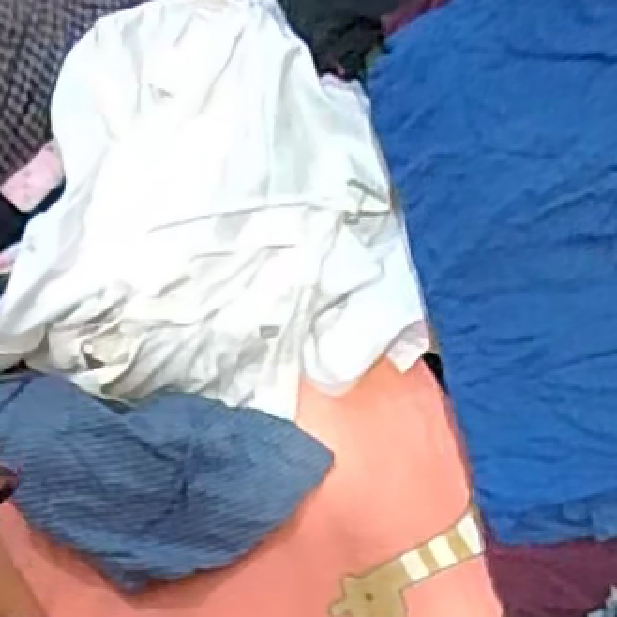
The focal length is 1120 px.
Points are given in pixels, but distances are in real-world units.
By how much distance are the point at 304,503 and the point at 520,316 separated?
9.95 inches

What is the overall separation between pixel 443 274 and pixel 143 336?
0.267 m

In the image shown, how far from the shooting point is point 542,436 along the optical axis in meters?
0.878

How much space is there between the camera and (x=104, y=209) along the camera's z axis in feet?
3.234

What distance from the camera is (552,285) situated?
89.4 centimetres

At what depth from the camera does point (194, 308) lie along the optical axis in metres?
1.001

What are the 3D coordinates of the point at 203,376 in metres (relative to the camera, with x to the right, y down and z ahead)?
(-0.097, 0.062, 1.027)

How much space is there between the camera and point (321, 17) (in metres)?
1.133

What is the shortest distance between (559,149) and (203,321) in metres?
0.335

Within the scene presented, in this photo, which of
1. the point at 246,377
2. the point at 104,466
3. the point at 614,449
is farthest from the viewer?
the point at 246,377

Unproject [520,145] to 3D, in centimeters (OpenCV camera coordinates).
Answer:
(16.7, -12.7, 91.9)

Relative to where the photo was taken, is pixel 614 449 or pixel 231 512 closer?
pixel 614 449

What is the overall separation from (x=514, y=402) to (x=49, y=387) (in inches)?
15.82

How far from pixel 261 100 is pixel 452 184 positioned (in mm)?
202

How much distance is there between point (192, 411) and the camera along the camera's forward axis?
99.6cm

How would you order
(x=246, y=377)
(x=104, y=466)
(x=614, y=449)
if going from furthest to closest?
1. (x=246, y=377)
2. (x=104, y=466)
3. (x=614, y=449)

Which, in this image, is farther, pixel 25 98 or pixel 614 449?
pixel 25 98

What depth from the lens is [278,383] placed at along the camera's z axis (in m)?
1.070

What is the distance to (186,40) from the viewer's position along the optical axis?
1.095 metres

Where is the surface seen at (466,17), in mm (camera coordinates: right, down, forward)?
(128, -235, 961)

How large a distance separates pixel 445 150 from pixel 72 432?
395 millimetres

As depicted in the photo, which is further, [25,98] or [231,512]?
[25,98]

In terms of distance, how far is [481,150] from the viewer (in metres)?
0.938
